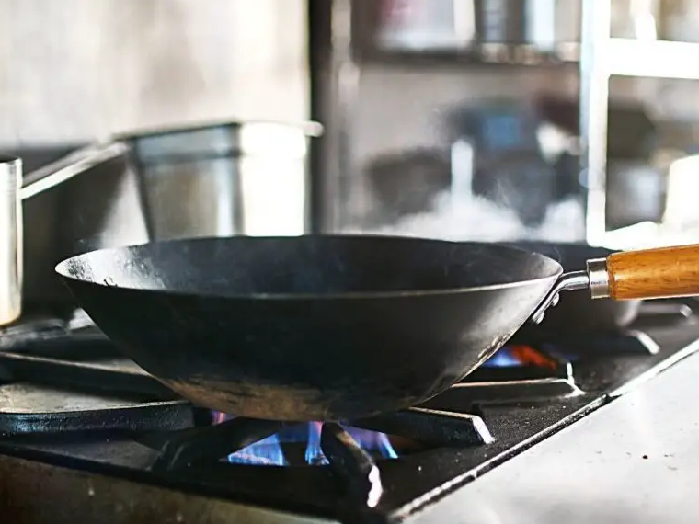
The z-distance from the camera to the wok @ (372, 307) is 107 cm.
From where the picture was taken, the surface at (380, 160) is about 242 cm away.
As the crow flies, the surface at (221, 214) to the wok rim @ (314, 298) is 70 cm.
The depth of the metal container @ (224, 179) is 172 cm.
Measured point to point, the metal container @ (224, 179) and the wok @ (372, 307) are 69 cm apart.
Of the surface at (222, 53) and the wok rim, the more remote from the camera is the surface at (222, 53).
The surface at (380, 160) and the surface at (22, 136) sit about 81 cm from each other.
